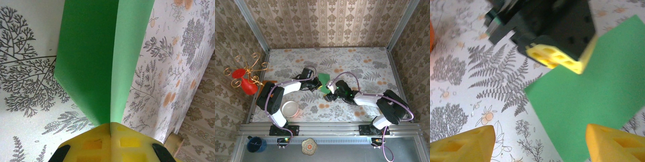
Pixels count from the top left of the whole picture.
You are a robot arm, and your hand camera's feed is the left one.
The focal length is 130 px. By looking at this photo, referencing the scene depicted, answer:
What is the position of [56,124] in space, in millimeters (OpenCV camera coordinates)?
(-45, 37, 113)

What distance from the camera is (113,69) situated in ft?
0.42

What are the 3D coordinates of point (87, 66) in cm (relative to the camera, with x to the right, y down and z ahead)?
(-1.7, -1.2, 10.6)

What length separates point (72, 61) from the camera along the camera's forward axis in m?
0.10

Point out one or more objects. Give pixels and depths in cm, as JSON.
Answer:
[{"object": "green sheet", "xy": [97, 61], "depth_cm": 11.0}]

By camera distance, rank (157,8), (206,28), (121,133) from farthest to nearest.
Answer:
(206,28) → (157,8) → (121,133)

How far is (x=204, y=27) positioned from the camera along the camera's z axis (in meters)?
0.33

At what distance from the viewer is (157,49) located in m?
0.19

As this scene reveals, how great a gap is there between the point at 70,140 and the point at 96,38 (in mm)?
75

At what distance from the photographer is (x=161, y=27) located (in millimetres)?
181

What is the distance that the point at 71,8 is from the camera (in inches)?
3.44

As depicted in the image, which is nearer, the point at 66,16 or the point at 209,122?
the point at 66,16

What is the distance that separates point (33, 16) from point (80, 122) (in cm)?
9.8

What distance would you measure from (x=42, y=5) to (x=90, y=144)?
84 mm

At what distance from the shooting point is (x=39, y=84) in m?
0.09

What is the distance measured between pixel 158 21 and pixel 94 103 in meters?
0.14

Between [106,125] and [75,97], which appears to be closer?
[106,125]

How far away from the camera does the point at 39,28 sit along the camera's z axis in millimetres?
79
